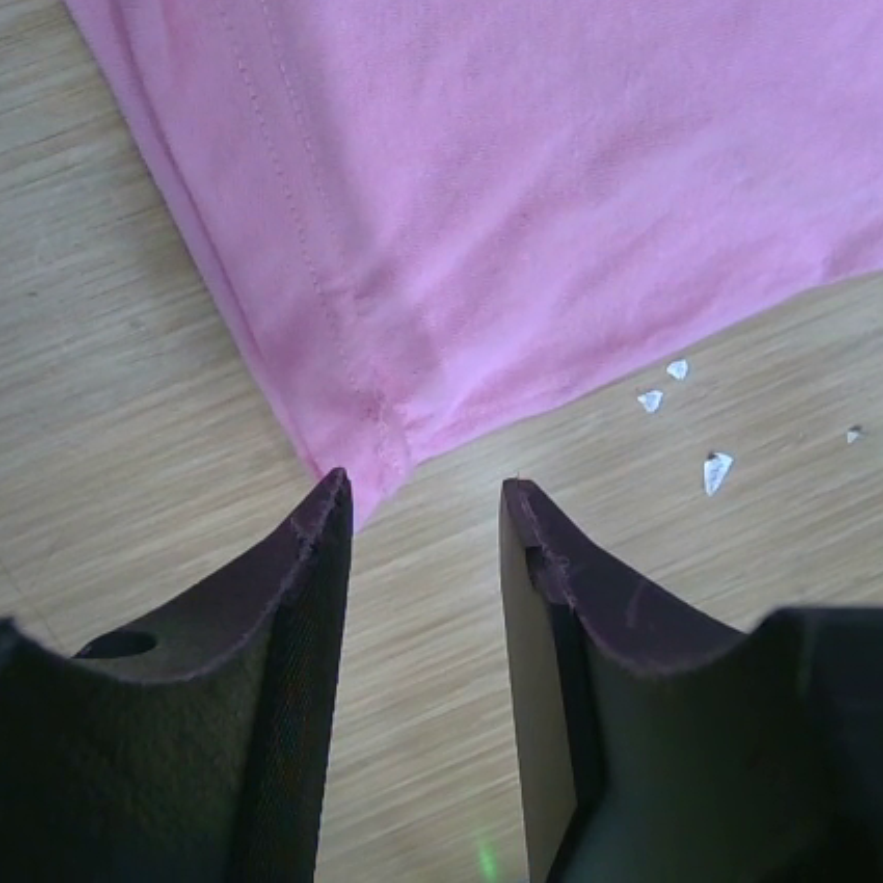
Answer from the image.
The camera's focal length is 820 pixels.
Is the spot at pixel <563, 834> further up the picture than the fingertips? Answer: No.
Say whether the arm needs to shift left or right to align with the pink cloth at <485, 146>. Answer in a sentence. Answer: From the hand's current position, the pink cloth at <485, 146> is to the right.
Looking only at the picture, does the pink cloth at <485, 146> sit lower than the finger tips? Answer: No.
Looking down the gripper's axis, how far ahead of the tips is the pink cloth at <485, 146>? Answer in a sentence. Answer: The along-axis distance from the fingertips to the pink cloth at <485, 146> works out to 52 mm.
